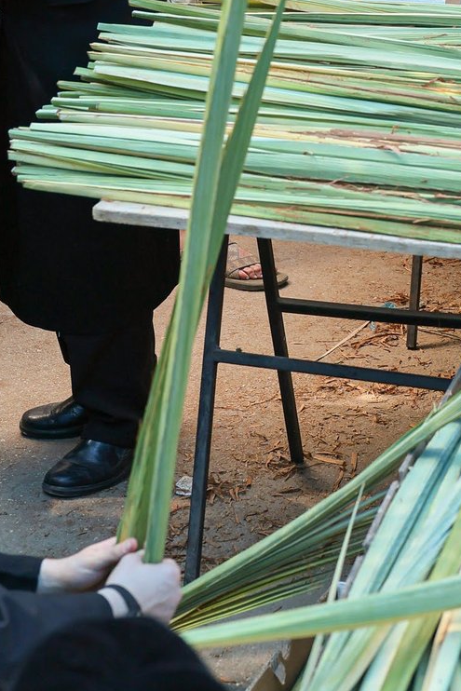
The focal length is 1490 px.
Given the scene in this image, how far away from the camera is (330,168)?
2288 mm

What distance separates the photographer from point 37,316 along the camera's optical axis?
135 inches

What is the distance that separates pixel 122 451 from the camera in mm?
3576

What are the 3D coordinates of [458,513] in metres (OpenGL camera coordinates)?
(0.29, -0.21, -1.91)

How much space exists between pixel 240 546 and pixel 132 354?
1.76 ft

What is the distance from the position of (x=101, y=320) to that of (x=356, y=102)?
42.3 inches

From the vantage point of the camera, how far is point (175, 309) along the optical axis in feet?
5.48

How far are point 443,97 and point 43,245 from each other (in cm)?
117

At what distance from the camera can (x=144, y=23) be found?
329cm

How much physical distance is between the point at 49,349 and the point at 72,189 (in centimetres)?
202

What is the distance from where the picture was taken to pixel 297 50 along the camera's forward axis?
2714 mm

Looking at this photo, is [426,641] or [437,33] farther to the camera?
[437,33]

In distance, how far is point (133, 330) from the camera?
11.5ft

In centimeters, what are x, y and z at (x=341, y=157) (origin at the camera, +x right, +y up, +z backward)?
(17, 29, -232)

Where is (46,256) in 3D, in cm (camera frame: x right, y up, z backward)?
(-41, 20, -335)

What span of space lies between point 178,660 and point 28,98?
2.43 meters

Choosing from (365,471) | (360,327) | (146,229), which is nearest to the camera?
(365,471)

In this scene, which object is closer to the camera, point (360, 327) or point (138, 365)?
point (138, 365)

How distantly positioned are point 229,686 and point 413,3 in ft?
4.54

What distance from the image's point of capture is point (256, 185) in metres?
2.30

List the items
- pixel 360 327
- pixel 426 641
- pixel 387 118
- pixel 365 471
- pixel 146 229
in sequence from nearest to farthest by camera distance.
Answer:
pixel 426 641 → pixel 365 471 → pixel 387 118 → pixel 146 229 → pixel 360 327

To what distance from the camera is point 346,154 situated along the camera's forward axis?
233cm
